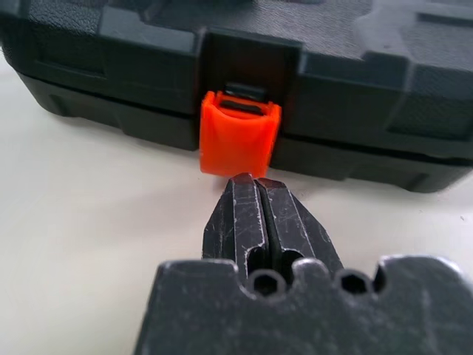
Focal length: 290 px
the small glossy orange latch how wide
=> ~1.1 inches.
Looking at this photo, what's the depth of the small glossy orange latch?
=> ~3.9 inches.
